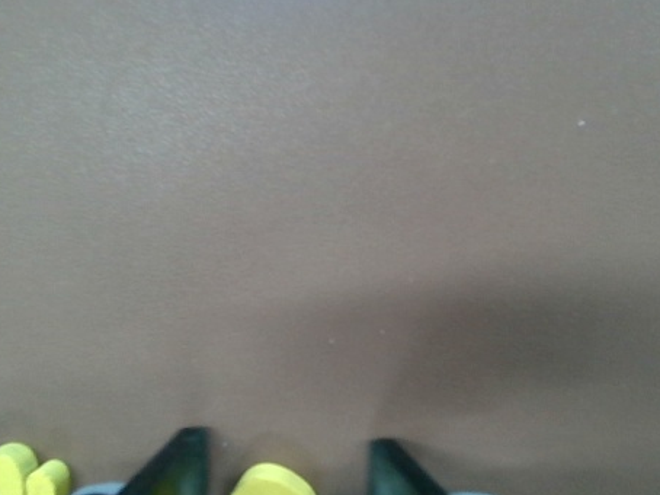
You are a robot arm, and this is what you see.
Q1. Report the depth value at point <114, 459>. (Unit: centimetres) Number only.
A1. 15.5

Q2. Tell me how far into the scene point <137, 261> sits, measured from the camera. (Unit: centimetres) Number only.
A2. 15.0

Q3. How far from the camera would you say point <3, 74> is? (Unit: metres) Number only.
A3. 0.150

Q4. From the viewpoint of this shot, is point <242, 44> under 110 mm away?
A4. Nope

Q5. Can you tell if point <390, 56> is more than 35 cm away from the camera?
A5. Nope

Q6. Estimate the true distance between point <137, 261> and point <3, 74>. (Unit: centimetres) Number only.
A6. 6.2

